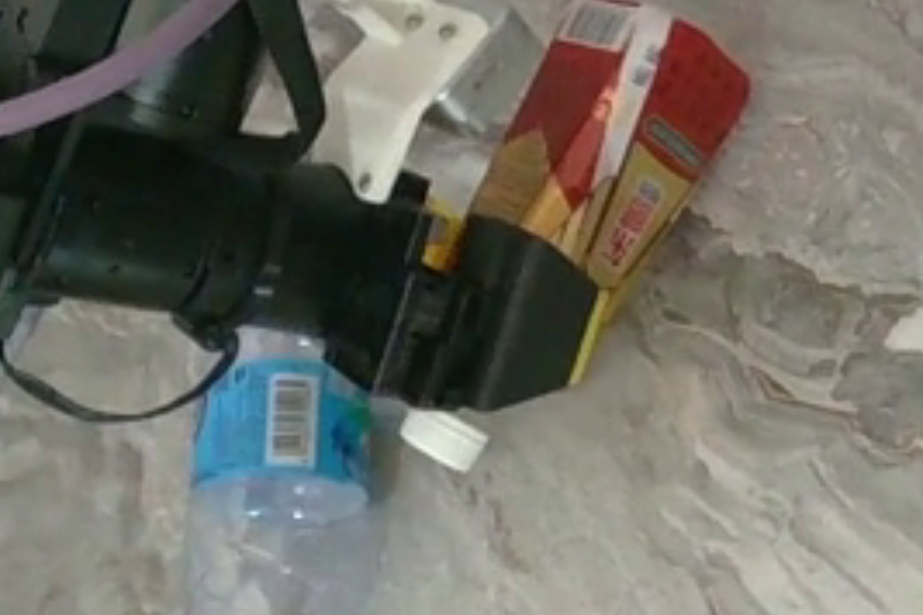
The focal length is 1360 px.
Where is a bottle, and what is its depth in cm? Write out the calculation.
Location: (281, 533)
Edges: (188, 570), (375, 570)
Apparent size = 375 - 188 = 187 px
Physical size ≈ 7.2 cm
Distance from the camera = focal length × physical size / apparent size = 1360 × 7.2 / 187 = 52.4 cm
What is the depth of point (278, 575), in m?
0.514
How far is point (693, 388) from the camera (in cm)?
47.9
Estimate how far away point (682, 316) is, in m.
0.495
